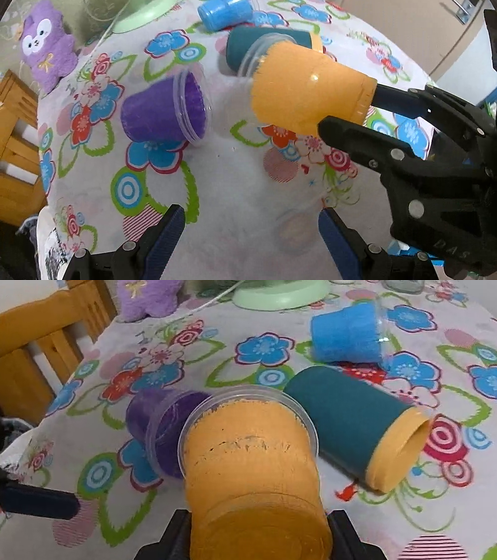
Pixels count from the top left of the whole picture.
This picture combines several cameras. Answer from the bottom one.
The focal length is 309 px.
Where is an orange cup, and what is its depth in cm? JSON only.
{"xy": [255, 493], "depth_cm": 10.5}
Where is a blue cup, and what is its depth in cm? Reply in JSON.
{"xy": [346, 332], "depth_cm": 28.7}
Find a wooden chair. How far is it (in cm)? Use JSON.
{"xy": [27, 347], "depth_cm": 63.1}
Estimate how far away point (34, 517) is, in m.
0.246
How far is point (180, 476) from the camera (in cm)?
23.4
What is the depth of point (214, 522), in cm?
10.2
